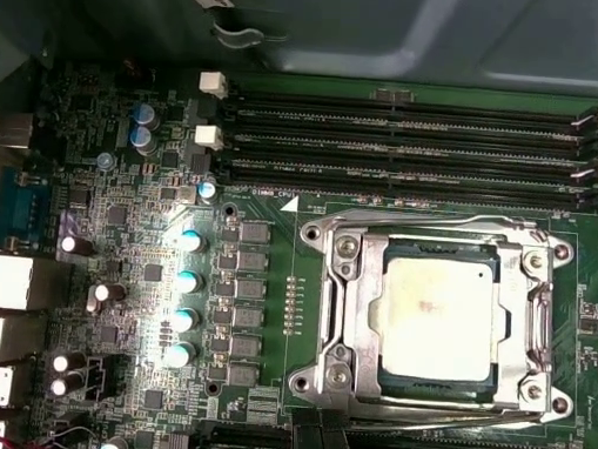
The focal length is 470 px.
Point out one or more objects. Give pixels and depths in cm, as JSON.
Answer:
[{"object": "cpu cover", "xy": [349, 320], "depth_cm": 16.7}]

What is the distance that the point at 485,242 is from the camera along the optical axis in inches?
6.83

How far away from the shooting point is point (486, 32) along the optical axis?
0.498ft

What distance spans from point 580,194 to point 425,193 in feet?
0.186

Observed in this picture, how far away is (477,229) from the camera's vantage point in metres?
0.176

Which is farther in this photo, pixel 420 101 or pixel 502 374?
pixel 420 101

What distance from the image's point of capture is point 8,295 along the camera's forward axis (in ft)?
0.468

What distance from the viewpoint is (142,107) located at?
0.174 m

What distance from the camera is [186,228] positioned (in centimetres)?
17.6

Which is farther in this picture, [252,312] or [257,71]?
[257,71]

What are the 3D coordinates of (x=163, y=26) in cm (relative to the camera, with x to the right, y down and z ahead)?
(-4.7, -6.9, 16.1)

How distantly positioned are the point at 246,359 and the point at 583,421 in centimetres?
12.5

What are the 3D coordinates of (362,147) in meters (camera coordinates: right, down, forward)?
(0.024, -0.030, 0.181)

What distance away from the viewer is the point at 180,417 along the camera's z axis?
0.167m

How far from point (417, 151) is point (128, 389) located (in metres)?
0.141

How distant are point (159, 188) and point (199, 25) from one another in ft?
0.201

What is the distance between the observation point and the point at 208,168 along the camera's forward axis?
0.527ft
